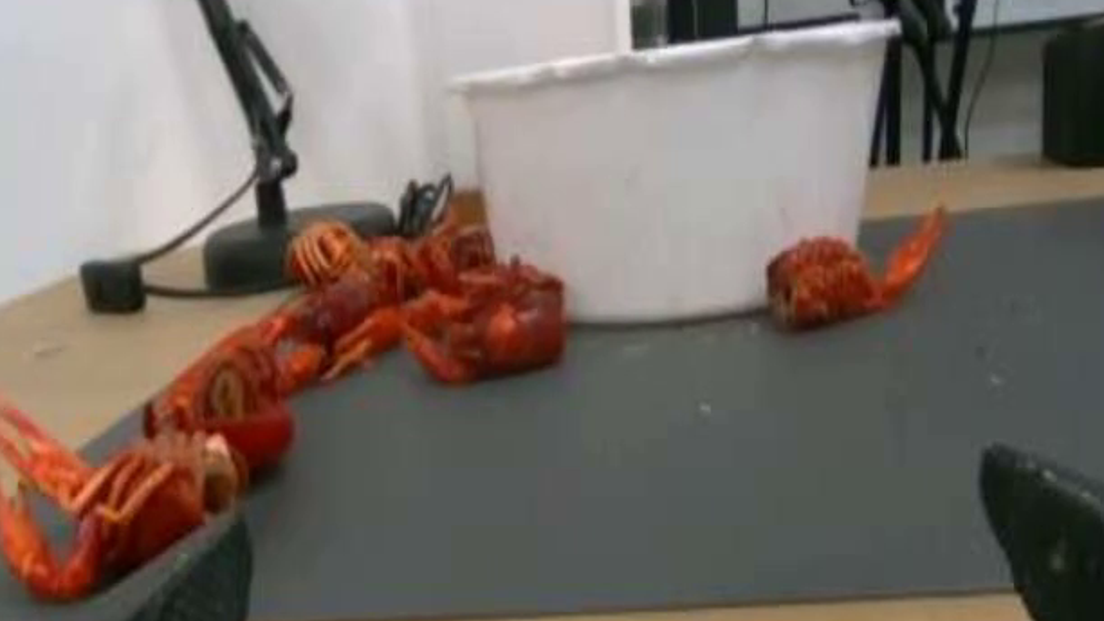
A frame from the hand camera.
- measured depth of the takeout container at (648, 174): 37.6 cm
